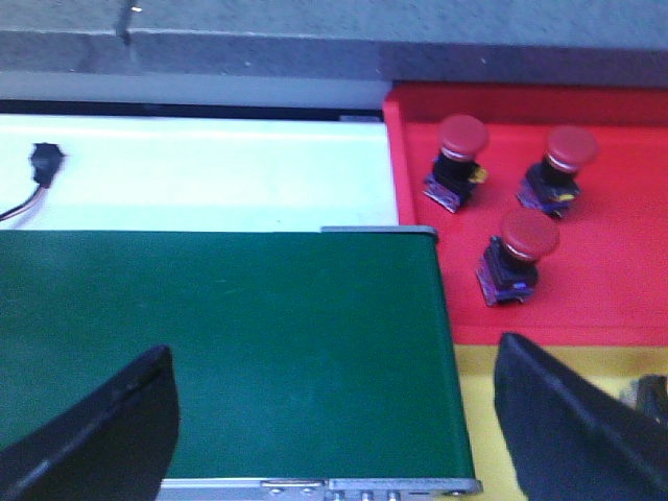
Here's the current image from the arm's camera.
Q1. With respect to the gripper, is the domed red button at <529, 234> located on the left or on the right?
A1. right

Q2. Please say if the red tray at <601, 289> is on the left or right of the tool.
A2. right

Q3. how much further forward from the jaw tips to the red tray
Answer in m.
A3. 0.264

Q4. With 0.5 m more along my pointing direction, would I still be short of the domed red button at <529, 234>? Reply YES or NO.
A4. NO.

